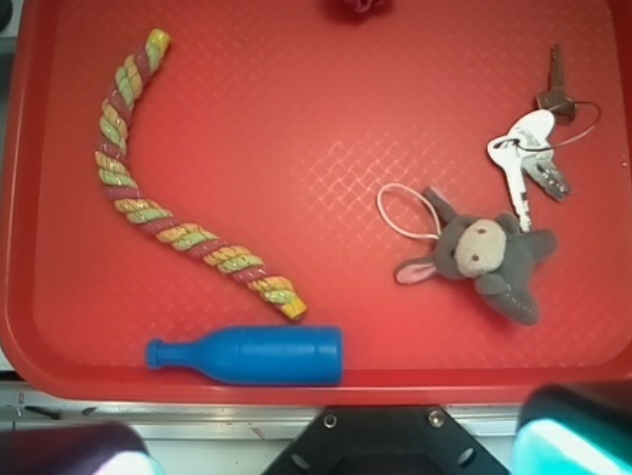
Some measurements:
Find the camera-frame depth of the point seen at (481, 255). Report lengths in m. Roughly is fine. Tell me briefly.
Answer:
Looks like 0.25 metres.
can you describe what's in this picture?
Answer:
a red tray seen from above holds a twisted multicolored rope-like stick, a blue toy bottle, a small gray plush animal with a loop, and some keys on a wire ring, with part of a pinkish-red object at the top edge.
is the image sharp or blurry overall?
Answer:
mostly sharp, slightly soft
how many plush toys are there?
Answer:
just one
